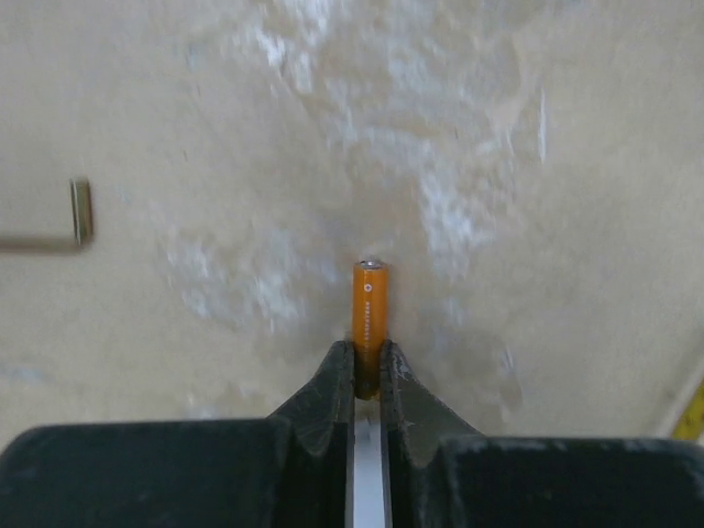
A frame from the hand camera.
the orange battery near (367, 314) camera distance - 13.7 cm
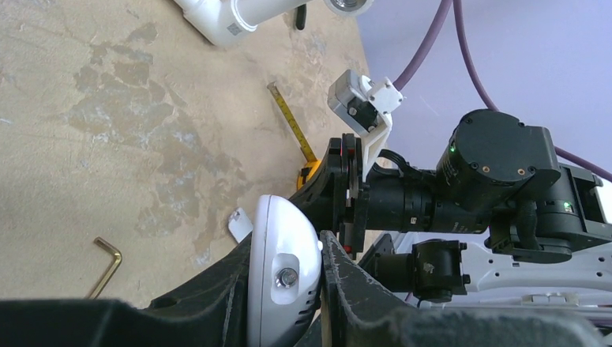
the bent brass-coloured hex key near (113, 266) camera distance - 22.1 cm
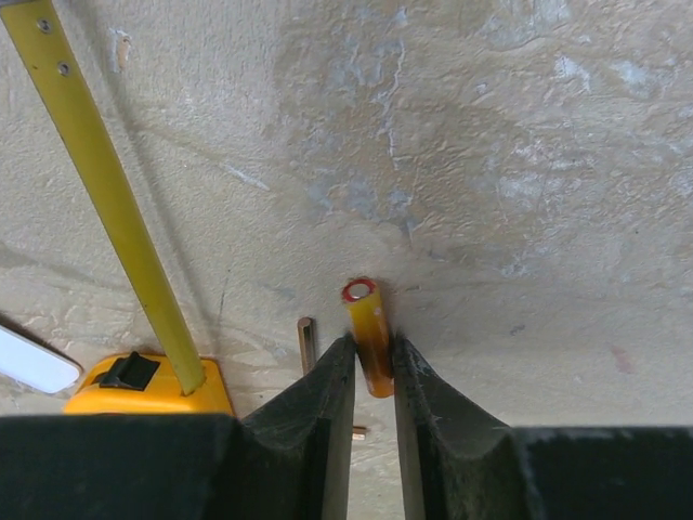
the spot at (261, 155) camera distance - 11.5 cm
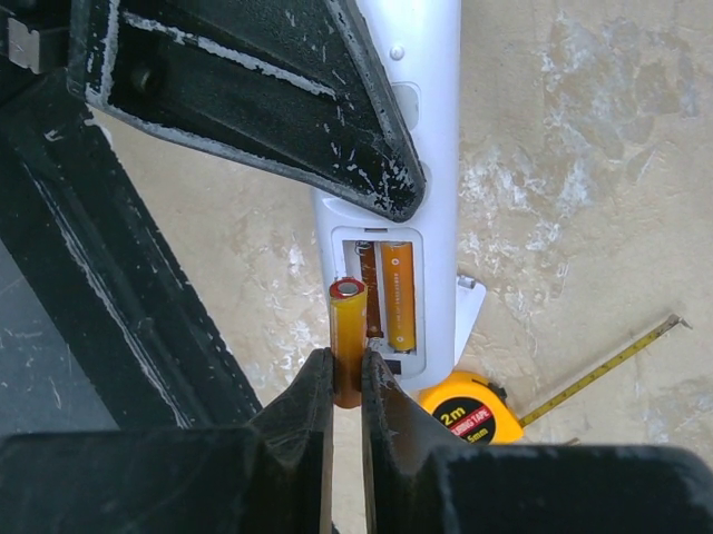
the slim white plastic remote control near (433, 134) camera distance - 12.5 cm
